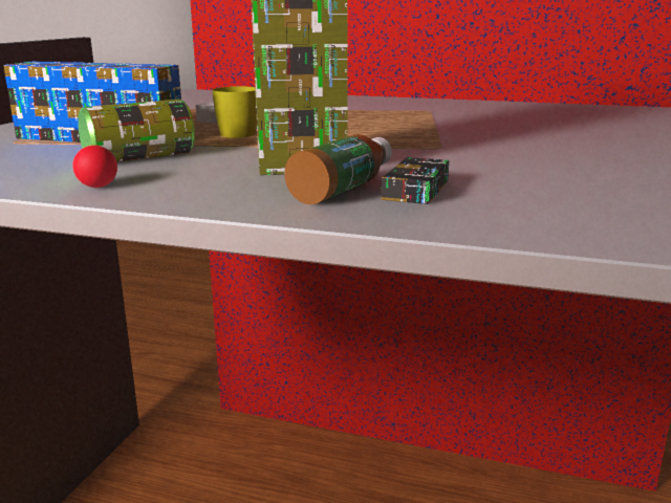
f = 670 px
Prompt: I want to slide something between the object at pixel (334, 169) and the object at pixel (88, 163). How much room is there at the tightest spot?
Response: ~18.1 centimeters

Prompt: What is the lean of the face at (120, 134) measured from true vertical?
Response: ~7°

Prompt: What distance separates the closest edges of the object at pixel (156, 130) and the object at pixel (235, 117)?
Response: ~7.8 centimeters

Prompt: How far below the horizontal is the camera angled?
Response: ~20°

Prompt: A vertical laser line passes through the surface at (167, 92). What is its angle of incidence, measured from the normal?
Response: ~90°

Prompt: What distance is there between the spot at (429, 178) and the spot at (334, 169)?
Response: ~8.9 centimeters

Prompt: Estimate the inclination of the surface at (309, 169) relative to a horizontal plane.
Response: ~90°

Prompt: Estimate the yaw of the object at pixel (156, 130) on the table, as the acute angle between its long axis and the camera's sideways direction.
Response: ~32°

